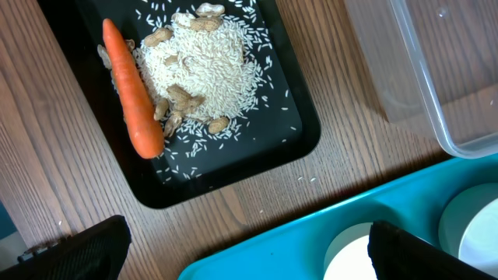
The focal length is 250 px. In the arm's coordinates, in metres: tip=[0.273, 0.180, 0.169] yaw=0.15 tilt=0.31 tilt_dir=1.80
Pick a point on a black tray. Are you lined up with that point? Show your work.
Black tray: pixel (253, 155)
Where the gripper would land: (252, 147)
Offset right in the picture ≈ 0.001 m
Offset up in the picture ≈ -0.008 m
Picture right, in the arm's axes = (cos(yaw), sin(yaw)) = (cos(0.15), sin(0.15)) = (0.989, 0.149)
Picture up, in the arm's axes = (-sin(yaw), cos(yaw)) = (-0.149, 0.989)
Move = offset right × picture right + offset up × picture up = 0.001 × (0.989, 0.149) + (-0.008) × (-0.149, 0.989) = (0.002, -0.008) m
Goal = tip + move = (0.273, 0.180) + (0.002, -0.008) = (0.275, 0.172) m
Length of the move = √(0.002² + (-0.008)²) = 0.008 m
Lined up (within 0.02 m)? 0.008 < 0.02, so yes
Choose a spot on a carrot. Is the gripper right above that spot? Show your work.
Carrot: pixel (144, 127)
Where the gripper would land: (252, 147)
Offset right in the picture ≈ -0.103 m
Offset up in the picture ≈ 0.023 m
Picture right, in the arm's axes = (cos(yaw), sin(yaw)) = (cos(0.15), sin(0.15)) = (0.989, 0.149)
Picture up, in the arm's axes = (-sin(yaw), cos(yaw)) = (-0.149, 0.989)
Move = offset right × picture right + offset up × picture up = -0.103 × (0.989, 0.149) + 0.023 × (-0.149, 0.989) = (-0.105, 0.007) m
Goal = tip + move = (0.273, 0.180) + (-0.105, 0.007) = (0.168, 0.187) m
Length of the move = √((-0.105)² + 0.007²) = 0.105 m
Lined up (within 0.02 m)? 0.105 ≥ 0.02, so no
